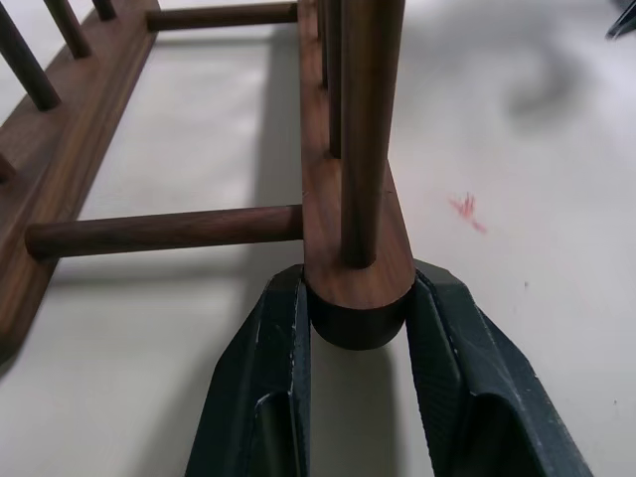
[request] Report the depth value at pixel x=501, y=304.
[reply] 11.1 cm.
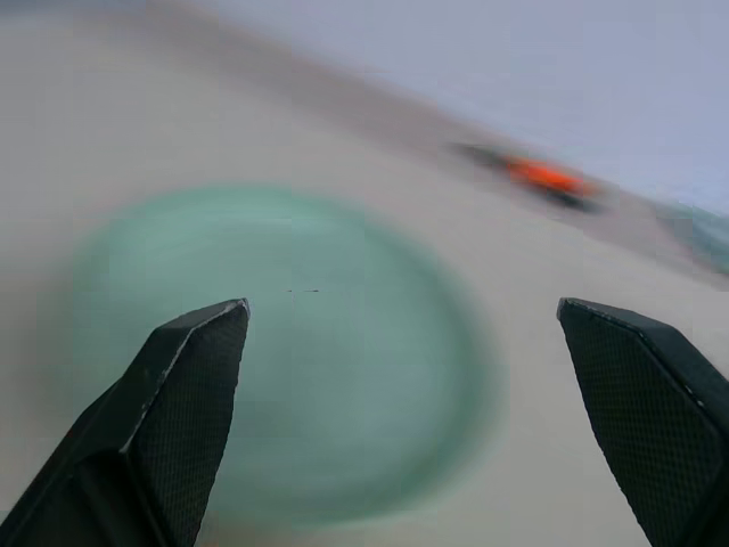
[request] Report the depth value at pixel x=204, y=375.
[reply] 7.6 cm.
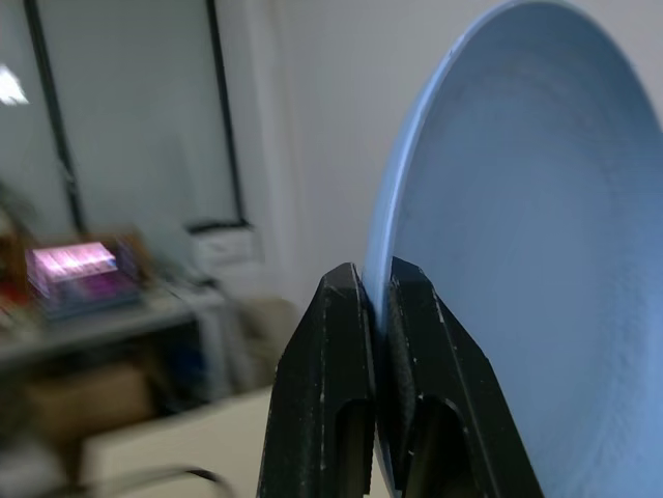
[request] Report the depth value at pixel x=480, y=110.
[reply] 12.5 cm.
